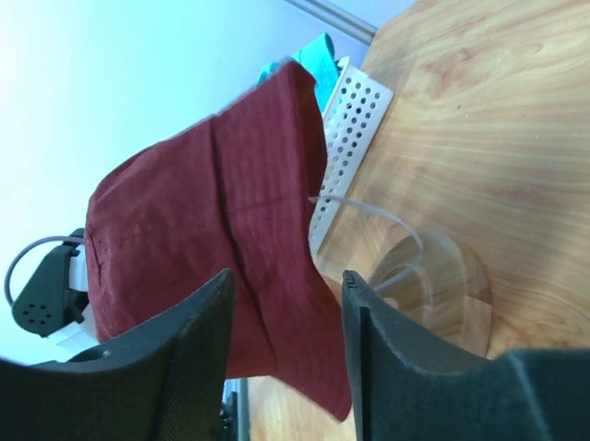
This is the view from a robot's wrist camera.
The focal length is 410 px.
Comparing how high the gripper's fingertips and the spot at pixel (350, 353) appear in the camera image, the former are higher.
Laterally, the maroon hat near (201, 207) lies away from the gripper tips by 4.5 cm left.
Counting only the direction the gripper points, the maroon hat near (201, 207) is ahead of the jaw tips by 5.3 cm.
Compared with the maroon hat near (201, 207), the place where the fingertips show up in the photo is lower.
